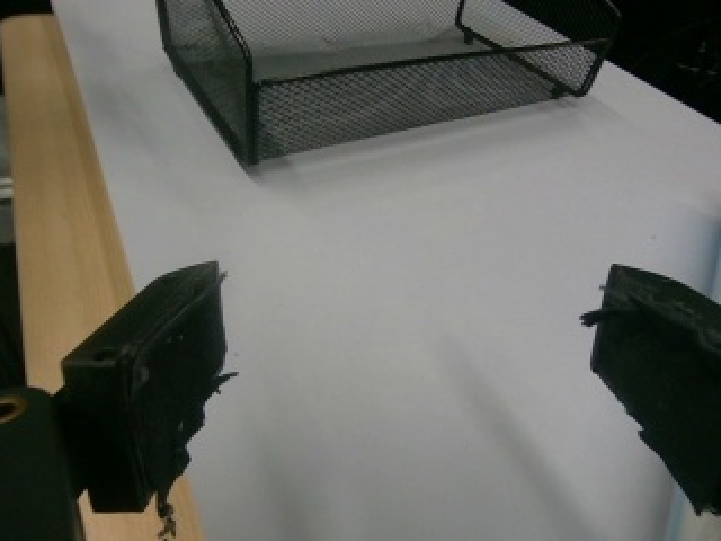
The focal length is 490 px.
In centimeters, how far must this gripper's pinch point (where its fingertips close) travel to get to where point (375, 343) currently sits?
11.3

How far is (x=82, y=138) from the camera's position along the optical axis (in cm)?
31.3

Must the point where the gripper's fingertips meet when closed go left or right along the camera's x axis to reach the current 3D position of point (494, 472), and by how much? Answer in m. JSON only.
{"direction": "right", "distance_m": 0.043}

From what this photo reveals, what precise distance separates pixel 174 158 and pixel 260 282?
0.369ft

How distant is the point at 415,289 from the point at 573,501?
114 mm

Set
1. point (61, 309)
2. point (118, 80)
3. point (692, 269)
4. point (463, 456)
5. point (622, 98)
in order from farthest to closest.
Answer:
1. point (622, 98)
2. point (118, 80)
3. point (692, 269)
4. point (61, 309)
5. point (463, 456)

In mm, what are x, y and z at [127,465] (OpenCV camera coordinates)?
(-32, 27, 67)

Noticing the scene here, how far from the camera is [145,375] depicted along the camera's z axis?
0.067 metres

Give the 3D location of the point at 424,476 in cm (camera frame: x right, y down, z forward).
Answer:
(2.4, 7.7, 18.4)

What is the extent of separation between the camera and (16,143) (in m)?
0.310

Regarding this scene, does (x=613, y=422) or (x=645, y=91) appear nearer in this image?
(x=613, y=422)

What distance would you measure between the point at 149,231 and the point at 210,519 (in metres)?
0.148

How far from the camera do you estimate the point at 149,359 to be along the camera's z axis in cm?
6.8

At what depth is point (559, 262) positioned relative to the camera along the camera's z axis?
278 mm

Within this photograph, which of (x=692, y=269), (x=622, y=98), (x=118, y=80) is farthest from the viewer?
(x=622, y=98)

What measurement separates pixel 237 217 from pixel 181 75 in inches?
6.55

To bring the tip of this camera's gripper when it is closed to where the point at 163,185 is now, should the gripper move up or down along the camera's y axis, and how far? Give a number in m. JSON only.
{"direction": "up", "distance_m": 0.054}

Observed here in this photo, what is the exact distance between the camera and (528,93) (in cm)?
39.5

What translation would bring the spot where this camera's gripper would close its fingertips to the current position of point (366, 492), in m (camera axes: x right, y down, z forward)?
(-0.007, 0.074, 0.064)

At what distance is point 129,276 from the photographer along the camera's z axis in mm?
232

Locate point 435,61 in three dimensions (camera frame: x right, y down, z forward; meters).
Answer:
(0.047, -0.131, 0.307)

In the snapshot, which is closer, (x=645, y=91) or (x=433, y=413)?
(x=433, y=413)

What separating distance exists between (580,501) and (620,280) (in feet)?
0.436

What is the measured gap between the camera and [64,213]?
0.275 metres

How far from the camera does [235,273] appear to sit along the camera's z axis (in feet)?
0.785

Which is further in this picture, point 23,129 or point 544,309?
point 23,129

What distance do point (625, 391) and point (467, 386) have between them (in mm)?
128
